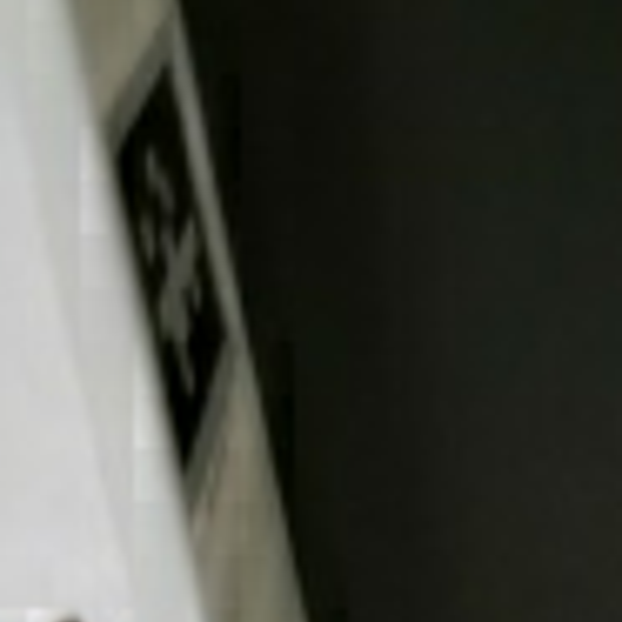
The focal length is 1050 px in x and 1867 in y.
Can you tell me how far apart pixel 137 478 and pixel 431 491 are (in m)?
0.045

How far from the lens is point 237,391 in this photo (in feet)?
0.422

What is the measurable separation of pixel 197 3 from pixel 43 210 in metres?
0.033

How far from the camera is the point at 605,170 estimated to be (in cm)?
12.6

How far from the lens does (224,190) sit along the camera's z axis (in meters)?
0.131

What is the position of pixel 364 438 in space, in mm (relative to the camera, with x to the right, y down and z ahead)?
(7, 9, 137)

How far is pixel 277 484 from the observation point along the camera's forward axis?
0.140 m

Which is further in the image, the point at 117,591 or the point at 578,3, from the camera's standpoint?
the point at 117,591

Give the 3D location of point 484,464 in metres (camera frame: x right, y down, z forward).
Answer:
(0.022, 0.011, 0.136)

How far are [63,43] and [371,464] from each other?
5.6 centimetres

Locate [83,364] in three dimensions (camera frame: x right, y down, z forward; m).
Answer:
(-0.021, 0.003, 0.103)

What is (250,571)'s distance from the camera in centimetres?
12.5

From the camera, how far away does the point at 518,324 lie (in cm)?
13.1

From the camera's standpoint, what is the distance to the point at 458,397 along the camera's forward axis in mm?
134

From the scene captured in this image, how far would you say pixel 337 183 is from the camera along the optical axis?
0.130m

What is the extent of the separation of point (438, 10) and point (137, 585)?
50mm

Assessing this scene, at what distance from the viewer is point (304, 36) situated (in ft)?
0.415

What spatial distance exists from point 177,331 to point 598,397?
5.4cm
